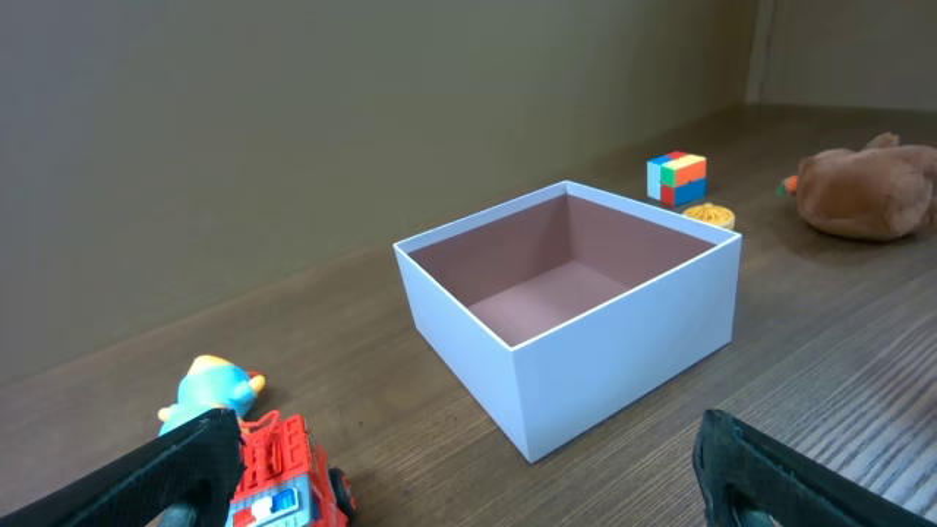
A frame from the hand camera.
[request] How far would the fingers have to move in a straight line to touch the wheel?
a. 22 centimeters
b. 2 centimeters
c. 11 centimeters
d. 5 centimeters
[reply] a.
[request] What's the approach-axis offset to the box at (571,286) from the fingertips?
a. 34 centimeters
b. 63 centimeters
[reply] a.
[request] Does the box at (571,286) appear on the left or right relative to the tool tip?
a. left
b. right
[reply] b.
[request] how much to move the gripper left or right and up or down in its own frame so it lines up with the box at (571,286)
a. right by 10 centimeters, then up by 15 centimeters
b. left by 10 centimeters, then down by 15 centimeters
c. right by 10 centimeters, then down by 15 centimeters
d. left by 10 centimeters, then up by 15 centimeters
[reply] c.
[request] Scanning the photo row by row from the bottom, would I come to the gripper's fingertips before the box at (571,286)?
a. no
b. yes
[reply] b.
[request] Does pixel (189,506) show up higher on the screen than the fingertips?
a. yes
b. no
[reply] b.
